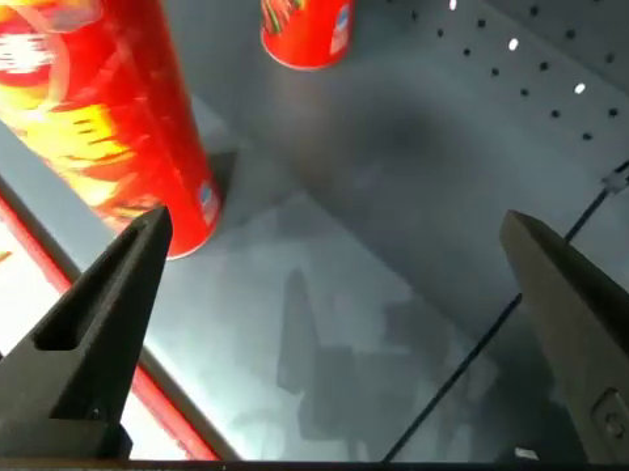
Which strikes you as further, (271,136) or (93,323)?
(271,136)

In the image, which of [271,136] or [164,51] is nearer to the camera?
[164,51]

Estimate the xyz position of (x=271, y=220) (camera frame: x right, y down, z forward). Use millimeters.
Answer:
(-29, -10, 288)

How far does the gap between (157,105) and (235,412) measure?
0.174 m

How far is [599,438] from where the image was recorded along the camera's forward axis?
8.1cm

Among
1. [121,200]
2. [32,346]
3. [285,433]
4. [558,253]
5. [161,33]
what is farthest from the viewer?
[285,433]

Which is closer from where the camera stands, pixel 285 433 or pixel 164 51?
pixel 164 51

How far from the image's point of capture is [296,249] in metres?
0.282

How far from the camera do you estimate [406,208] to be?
292mm

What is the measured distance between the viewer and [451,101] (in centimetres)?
31.2

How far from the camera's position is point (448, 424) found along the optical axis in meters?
0.248

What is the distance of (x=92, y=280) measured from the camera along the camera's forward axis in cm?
8.9

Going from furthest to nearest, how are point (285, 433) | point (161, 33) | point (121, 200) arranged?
point (285, 433) > point (121, 200) > point (161, 33)

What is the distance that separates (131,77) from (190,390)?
181mm

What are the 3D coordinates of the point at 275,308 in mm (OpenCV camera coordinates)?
(-24, 45, 266)

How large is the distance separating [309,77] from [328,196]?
0.095m

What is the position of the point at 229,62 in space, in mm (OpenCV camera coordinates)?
(-64, -131, 321)

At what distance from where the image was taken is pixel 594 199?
282mm

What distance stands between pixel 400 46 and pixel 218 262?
21.2cm

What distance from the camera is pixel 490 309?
265 millimetres

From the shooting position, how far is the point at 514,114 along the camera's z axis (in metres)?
0.302

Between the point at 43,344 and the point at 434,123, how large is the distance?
28.7 cm

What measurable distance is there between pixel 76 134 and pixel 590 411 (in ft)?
0.533
